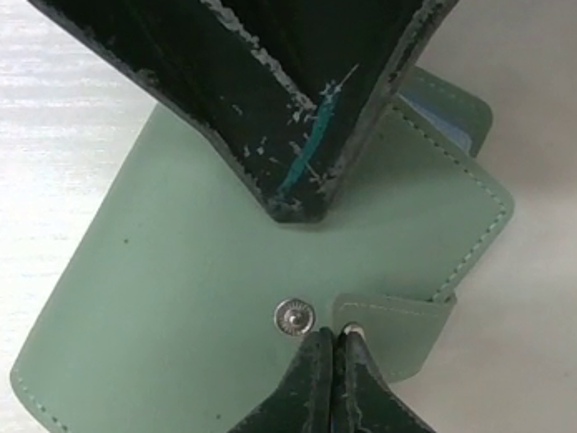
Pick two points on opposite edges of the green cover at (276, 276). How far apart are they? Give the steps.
Real span ≈ 7.9 cm
Edges: (115, 180), (420, 362)
Apparent span = √((420 - 115)² + (362 - 180)²) = 355 px
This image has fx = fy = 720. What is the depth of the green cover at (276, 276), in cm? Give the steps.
Distance from the camera = focal length × real span / apparent span = 720 × 7.9 / 355 = 16.0 cm
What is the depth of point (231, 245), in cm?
15.6
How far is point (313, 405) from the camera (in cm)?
10.1
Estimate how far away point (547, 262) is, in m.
0.190
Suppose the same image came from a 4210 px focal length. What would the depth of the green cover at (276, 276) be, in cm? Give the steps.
Distance from the camera = focal length × real span / apparent span = 4210 × 7.9 / 355 = 93.7 cm
